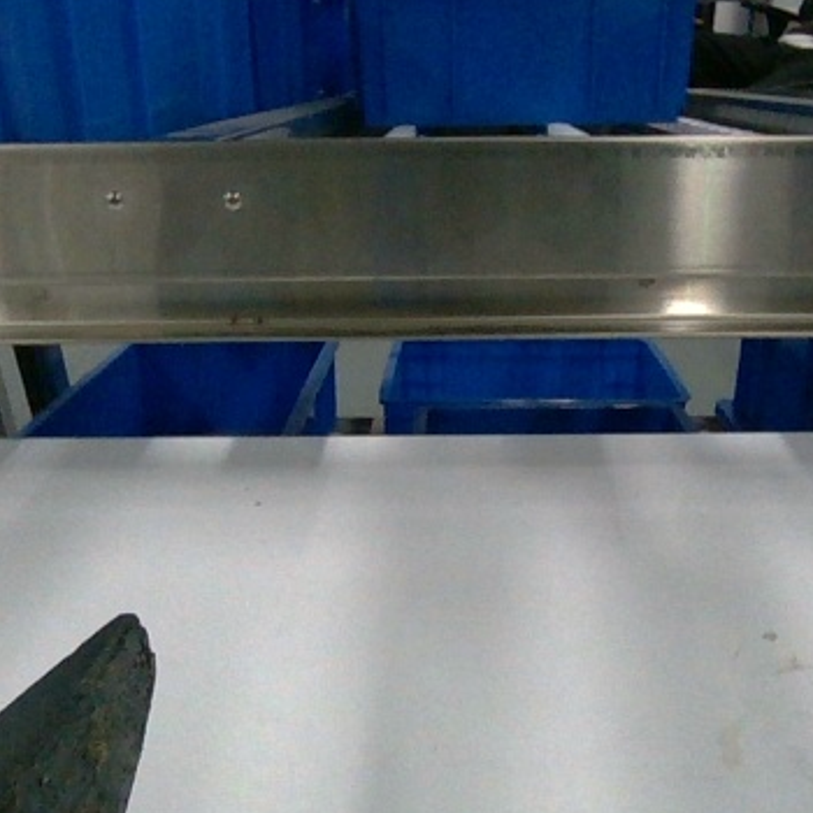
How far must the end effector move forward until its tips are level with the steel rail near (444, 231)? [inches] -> 14.7
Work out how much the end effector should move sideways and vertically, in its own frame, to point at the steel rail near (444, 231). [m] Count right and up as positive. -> -0.015, -0.077
